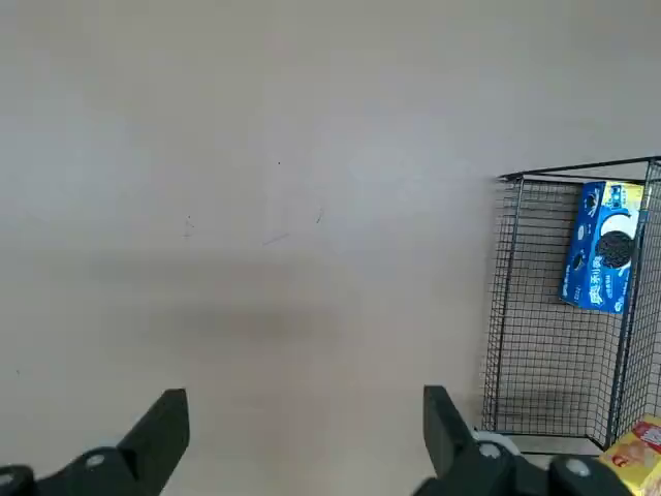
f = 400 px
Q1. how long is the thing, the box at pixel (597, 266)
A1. Approx. 171 mm

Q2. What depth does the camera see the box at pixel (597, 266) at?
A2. Approx. 534 mm

